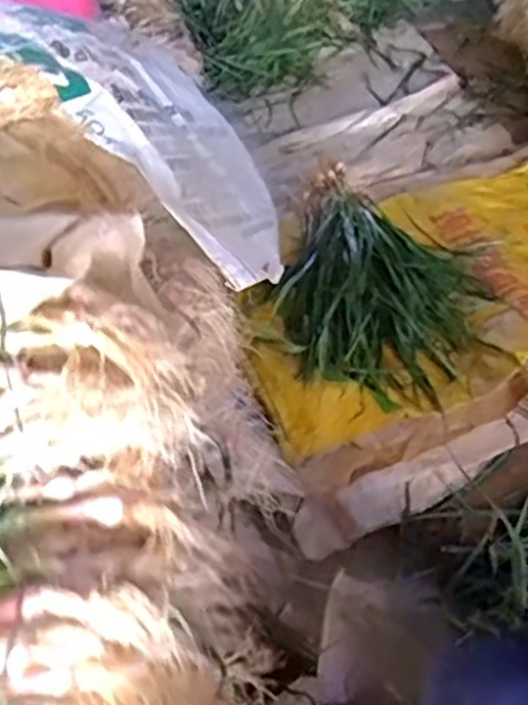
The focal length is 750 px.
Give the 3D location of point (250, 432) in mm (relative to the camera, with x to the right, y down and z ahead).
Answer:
(-12, 82, 794)

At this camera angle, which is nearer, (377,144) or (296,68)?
(377,144)

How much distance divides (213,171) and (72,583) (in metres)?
0.609

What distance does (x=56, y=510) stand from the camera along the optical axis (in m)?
0.486

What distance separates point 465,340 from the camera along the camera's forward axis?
1072 mm

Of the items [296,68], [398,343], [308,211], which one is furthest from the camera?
[296,68]

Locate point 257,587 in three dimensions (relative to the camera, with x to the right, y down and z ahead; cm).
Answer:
(-0.5, 26.8, 88.0)

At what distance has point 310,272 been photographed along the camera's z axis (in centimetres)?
115.3

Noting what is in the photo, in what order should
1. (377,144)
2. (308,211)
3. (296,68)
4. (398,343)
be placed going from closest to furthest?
(398,343), (308,211), (377,144), (296,68)

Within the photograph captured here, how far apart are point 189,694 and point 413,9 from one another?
1966mm

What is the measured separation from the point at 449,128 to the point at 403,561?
1.046m

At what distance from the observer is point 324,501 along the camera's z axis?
3.125 ft

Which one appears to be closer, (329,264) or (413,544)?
(413,544)

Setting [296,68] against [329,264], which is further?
[296,68]

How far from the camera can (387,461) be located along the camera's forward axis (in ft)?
3.218

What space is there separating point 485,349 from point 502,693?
76.4cm

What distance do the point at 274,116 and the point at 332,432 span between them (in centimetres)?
96.0

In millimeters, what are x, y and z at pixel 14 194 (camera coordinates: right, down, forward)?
(-241, -154, 753)

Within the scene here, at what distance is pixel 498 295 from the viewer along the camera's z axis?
1.127 meters

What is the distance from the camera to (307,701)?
716mm

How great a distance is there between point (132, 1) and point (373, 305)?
0.921m

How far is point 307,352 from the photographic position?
3.475ft

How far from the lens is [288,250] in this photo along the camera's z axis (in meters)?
1.331
